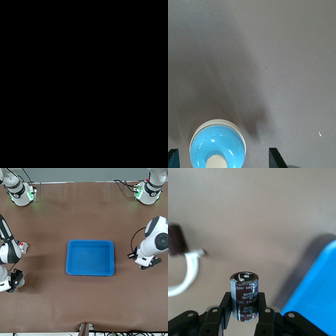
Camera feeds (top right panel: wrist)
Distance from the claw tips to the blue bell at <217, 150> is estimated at 0.02 m.
